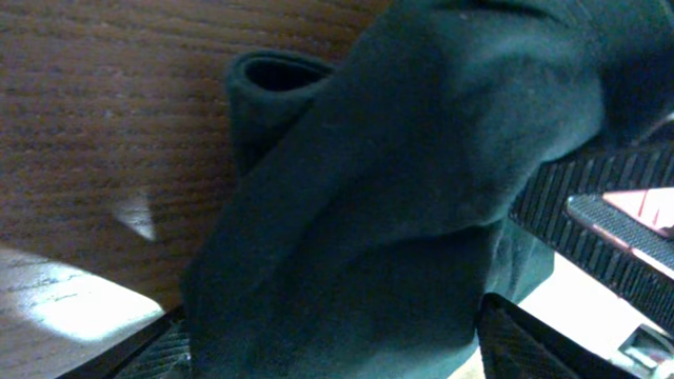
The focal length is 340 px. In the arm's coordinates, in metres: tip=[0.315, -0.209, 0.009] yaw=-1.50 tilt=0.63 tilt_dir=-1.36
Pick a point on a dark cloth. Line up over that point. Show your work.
Dark cloth: pixel (394, 143)
Spot straight below the gripper: (336, 311)
Error right in the picture ≈ 0.006 m
Error up in the picture ≈ 0.049 m
Picture right, in the arm's axes = (cos(yaw), sin(yaw)) = (cos(-1.50), sin(-1.50)) = (0.071, -0.997)
Picture up, in the arm's axes = (-sin(yaw), cos(yaw)) = (0.997, 0.071)
Move = error right × picture right + error up × picture up = 0.006 × (0.071, -0.997) + 0.049 × (0.997, 0.071) = (0.049, -0.003) m
Goal = tip + move = (0.315, -0.209) + (0.049, -0.003) = (0.364, -0.212) m
Length of the move = √(0.049² + (-0.003)²) = 0.049 m
Lined up already (within 0.02 m)? 0.049 ≥ 0.02, so no
